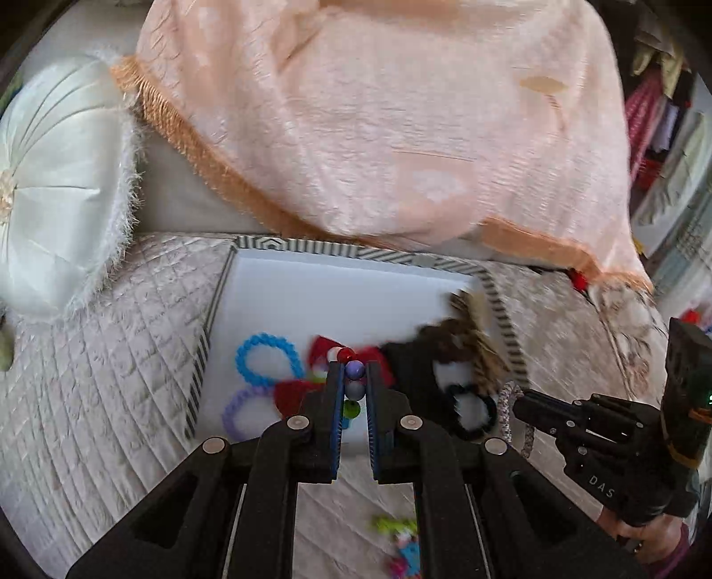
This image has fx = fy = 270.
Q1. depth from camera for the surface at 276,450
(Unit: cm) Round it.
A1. 7 centimeters.

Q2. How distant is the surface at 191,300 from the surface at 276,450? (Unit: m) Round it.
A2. The distance is about 0.27 meters.

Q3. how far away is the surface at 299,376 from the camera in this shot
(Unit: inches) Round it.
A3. Looks like 10 inches.

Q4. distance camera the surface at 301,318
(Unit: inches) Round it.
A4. 11 inches, roughly.

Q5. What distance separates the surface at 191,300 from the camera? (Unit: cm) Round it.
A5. Approximately 28 centimeters.

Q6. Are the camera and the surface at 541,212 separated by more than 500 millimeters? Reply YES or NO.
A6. NO.

